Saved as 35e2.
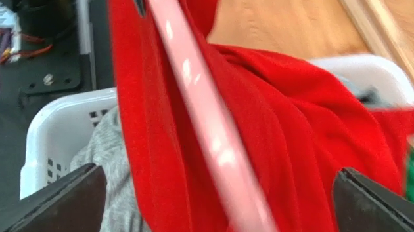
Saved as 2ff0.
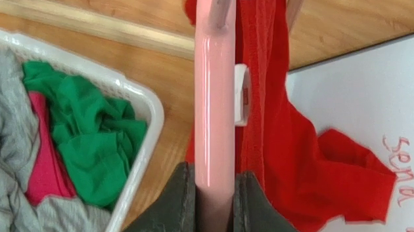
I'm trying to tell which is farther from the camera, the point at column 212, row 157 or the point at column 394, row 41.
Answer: The point at column 394, row 41
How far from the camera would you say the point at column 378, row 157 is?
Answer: 45.9 centimetres
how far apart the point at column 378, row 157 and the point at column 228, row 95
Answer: 39.3 centimetres
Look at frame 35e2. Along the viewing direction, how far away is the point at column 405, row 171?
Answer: 34.6 centimetres
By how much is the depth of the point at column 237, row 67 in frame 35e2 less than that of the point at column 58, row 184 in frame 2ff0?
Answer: 13.0 centimetres
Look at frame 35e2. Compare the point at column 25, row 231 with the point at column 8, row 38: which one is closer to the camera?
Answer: The point at column 25, row 231
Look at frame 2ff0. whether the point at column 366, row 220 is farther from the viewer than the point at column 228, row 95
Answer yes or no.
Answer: Yes
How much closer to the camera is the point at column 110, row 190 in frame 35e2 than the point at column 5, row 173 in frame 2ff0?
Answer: 15.5 centimetres
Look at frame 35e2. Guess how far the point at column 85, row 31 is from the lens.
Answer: 53.8 centimetres
